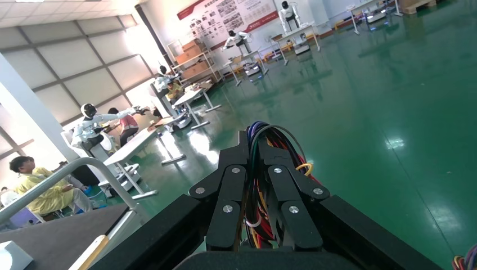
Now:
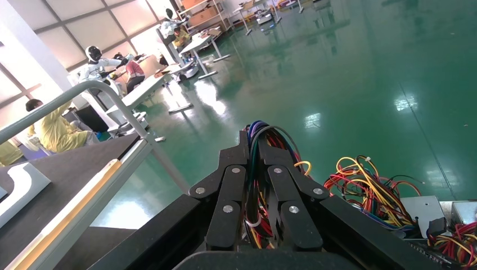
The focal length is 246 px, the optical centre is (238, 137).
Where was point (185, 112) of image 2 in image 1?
[178, 163]
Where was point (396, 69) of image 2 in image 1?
[378, 115]
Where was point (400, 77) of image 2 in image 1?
[383, 123]
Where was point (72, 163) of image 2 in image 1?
[58, 237]
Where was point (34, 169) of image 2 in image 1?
[15, 247]
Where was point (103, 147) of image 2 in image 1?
[91, 218]
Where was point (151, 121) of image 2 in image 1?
[144, 173]
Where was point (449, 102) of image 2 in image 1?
[431, 147]
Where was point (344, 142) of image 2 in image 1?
[336, 190]
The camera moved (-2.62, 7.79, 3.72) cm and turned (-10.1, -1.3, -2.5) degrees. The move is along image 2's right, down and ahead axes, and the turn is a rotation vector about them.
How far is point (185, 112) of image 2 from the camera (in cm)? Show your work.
Match in image 1: (178, 163)
Lens distortion: small
Without the rotation = (178, 163) rotated by (10.1, 1.3, 2.5) degrees = (184, 117)
Shift in y = 117 - 112 = 5 px, too small to triangulate
Depth by eye ≈ 422.1 cm
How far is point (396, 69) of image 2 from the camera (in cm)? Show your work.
Match in image 1: (378, 115)
Lens distortion: small
Without the rotation = (378, 115) rotated by (10.1, 1.3, 2.5) degrees = (392, 76)
Shift in y = 76 - 69 = 7 px, too small to triangulate
Depth by eye ≈ 253.4 cm
